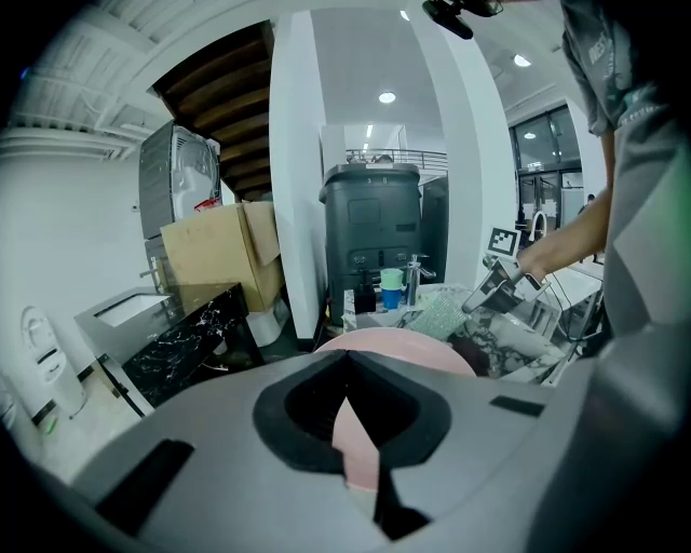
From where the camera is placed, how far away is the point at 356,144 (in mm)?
3491

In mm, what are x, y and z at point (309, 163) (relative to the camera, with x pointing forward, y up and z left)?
(1066, 812, 261)

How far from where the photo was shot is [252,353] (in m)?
0.659

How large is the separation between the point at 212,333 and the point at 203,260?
0.343 metres

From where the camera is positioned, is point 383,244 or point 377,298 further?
point 383,244

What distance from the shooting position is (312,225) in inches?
43.32

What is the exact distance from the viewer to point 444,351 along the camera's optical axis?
0.754 ft

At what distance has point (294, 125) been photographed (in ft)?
2.247

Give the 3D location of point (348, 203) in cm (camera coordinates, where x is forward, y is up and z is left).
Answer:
(78.9, 35.2, -1.8)

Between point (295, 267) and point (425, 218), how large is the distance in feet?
3.214

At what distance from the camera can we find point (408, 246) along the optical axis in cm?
85.8

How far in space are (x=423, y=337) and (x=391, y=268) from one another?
25.31 inches

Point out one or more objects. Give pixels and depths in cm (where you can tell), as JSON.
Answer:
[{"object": "black marble cabinet", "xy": [183, 339]}, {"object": "pink plate", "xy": [402, 349], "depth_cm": 27.3}]

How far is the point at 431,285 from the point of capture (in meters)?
0.571

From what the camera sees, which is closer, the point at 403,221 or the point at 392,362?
the point at 392,362

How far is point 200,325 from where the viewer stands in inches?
14.80

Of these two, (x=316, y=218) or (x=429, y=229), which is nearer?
(x=429, y=229)

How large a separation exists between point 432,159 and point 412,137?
0.852 m
